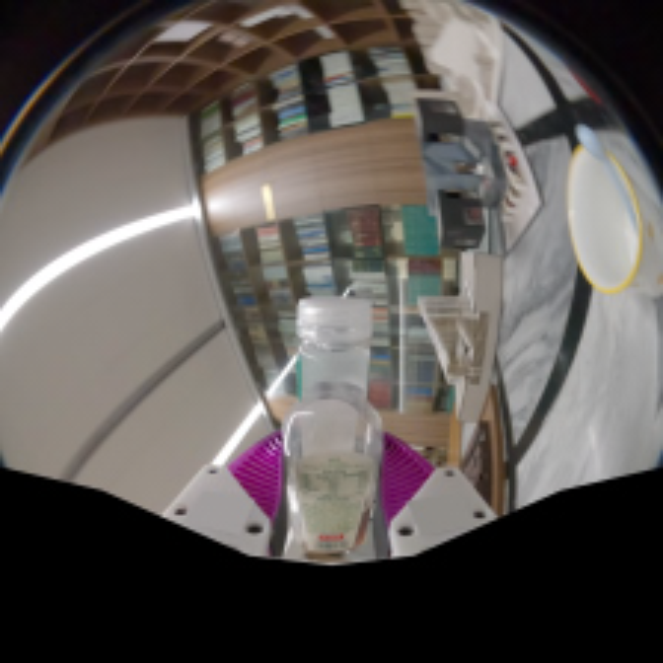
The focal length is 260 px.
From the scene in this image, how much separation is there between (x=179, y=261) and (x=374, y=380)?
8.472 ft

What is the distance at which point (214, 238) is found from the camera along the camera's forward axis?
2652 mm

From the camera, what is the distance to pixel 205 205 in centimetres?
245.9

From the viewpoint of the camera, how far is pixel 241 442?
11.306 ft

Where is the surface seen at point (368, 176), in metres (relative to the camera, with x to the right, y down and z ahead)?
(0.294, -1.247, 1.809)

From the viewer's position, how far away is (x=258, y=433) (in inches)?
149.96

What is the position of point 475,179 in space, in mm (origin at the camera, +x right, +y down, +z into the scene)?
(280, -297, 382)

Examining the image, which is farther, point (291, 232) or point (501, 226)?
point (291, 232)

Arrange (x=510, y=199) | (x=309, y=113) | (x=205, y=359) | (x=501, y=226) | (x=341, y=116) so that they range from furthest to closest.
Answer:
(x=205, y=359) → (x=309, y=113) → (x=341, y=116) → (x=501, y=226) → (x=510, y=199)

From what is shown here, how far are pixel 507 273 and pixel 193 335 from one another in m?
3.005

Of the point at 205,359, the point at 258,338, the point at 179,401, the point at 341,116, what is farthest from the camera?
the point at 258,338

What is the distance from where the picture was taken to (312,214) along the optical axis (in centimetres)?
216.3

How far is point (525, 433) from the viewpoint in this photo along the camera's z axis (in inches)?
13.76

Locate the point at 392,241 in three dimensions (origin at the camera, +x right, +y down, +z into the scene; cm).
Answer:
(55.6, -82.7, 225.4)

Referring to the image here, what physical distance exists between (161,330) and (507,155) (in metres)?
2.946

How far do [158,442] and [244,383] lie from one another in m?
1.575

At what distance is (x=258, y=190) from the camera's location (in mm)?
2177

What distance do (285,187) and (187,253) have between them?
136.5 centimetres

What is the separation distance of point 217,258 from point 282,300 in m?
0.977

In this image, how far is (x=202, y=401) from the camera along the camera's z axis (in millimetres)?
2831

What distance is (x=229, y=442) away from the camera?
322.1cm

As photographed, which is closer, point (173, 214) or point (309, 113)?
point (309, 113)

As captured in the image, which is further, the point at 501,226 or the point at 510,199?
the point at 501,226
